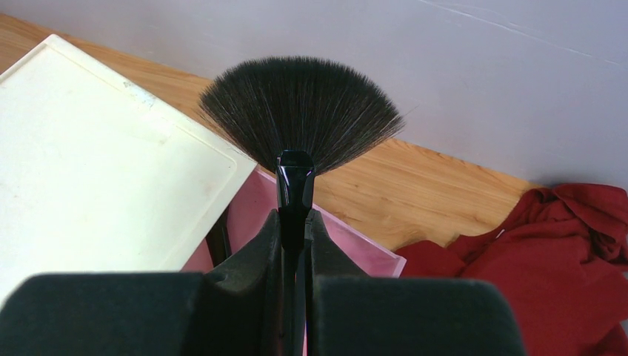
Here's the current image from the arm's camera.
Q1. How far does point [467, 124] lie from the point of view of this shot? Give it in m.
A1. It's about 0.417 meters away.

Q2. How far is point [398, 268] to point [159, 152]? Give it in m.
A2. My estimate is 0.168 meters.

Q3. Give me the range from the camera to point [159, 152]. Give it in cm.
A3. The camera is 20.0 centimeters from point [159, 152].

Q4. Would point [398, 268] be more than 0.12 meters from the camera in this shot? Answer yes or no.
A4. yes

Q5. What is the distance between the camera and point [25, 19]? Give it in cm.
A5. Point [25, 19] sits about 48.2 centimeters away.

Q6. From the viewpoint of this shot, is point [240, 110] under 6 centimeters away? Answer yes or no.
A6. no

